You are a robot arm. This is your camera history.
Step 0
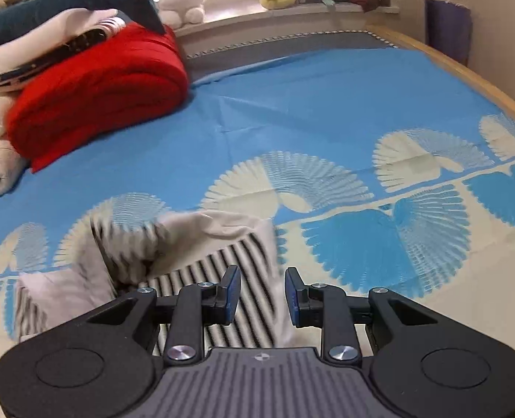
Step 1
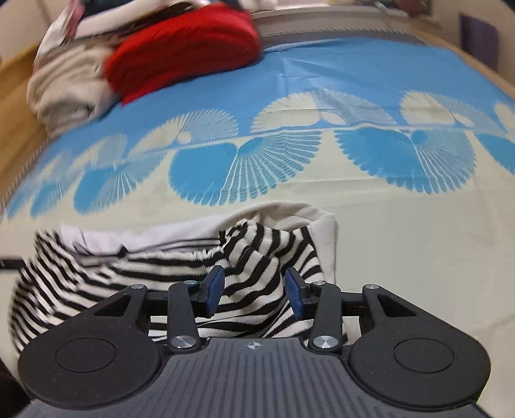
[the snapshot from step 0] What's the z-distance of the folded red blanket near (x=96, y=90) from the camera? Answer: Its depth is about 575mm.
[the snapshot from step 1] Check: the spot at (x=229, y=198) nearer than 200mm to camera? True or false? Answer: False
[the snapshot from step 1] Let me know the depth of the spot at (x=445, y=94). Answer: Approximately 385mm.
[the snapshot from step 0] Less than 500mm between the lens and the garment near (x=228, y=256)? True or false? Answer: True
